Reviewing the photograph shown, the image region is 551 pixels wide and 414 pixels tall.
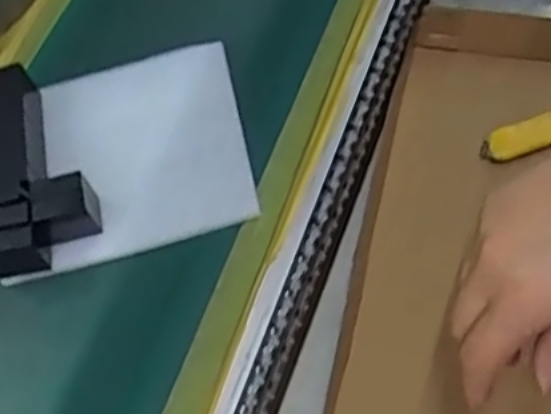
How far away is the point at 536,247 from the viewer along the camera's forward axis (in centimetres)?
32.0

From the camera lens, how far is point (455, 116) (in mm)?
565

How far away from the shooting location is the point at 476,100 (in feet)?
1.824

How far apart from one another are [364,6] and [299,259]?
14.5 centimetres

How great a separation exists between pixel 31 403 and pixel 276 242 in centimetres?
13.2

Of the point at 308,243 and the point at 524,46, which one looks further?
the point at 524,46

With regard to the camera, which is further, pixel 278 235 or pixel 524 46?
pixel 524 46

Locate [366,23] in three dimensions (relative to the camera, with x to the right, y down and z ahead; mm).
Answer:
(48, -97, 413)

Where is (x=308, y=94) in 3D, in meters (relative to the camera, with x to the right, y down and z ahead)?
(0.017, -0.056, 0.386)

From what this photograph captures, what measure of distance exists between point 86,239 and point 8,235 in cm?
3.8

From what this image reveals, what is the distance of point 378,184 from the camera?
18.82 inches

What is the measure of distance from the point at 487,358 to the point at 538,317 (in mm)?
32

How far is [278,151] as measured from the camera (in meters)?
0.370

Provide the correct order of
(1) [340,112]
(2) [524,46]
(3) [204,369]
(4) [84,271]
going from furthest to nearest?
(2) [524,46], (1) [340,112], (4) [84,271], (3) [204,369]

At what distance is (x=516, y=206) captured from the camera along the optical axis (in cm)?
33.0

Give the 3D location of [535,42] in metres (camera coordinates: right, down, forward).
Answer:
(0.173, -0.109, 0.520)

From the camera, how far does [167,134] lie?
0.376 metres

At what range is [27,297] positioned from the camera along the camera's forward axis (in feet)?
1.168

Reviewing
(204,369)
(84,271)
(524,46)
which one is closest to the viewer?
(204,369)

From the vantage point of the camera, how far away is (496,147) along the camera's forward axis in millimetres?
494

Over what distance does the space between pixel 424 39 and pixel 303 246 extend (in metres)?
0.235

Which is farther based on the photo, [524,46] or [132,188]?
[524,46]

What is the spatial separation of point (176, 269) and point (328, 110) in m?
0.113
